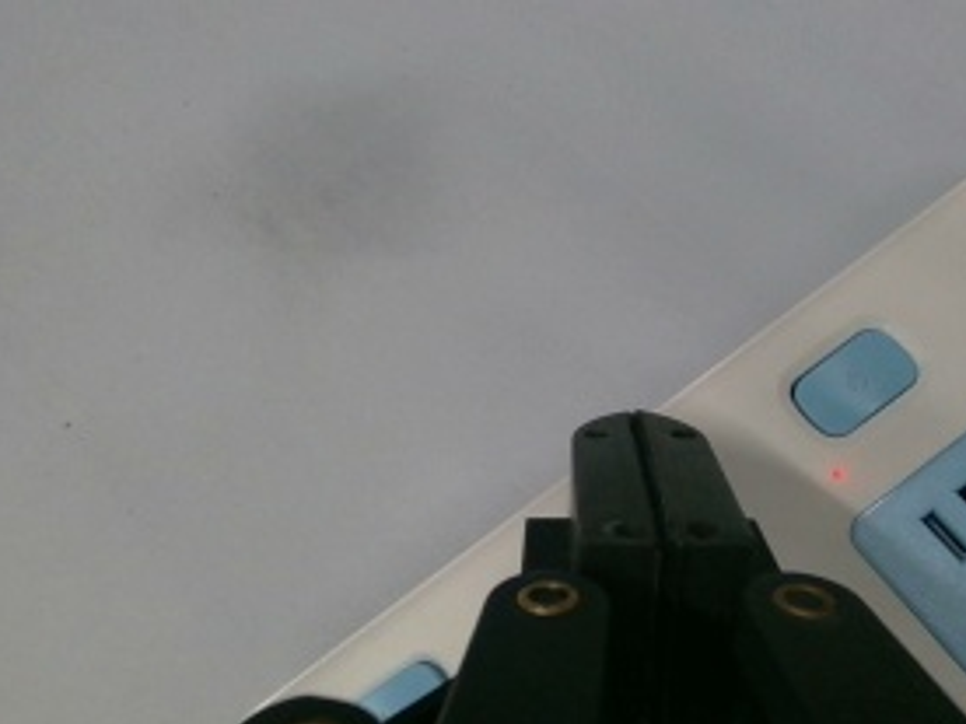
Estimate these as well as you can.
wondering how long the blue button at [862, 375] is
1.8 cm
